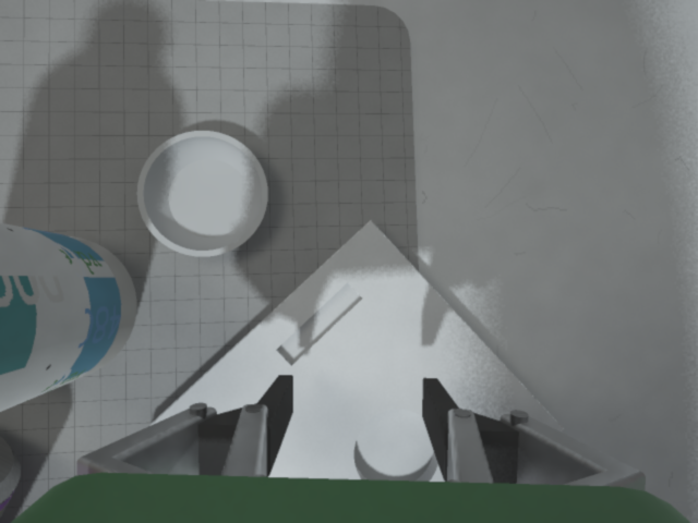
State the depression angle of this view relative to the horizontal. 84 deg
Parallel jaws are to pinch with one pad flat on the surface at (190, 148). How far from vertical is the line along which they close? 57 deg
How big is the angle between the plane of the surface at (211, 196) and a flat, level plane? 0 deg
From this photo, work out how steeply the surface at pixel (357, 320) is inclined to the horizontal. 0 deg
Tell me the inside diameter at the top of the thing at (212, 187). 4.7 cm
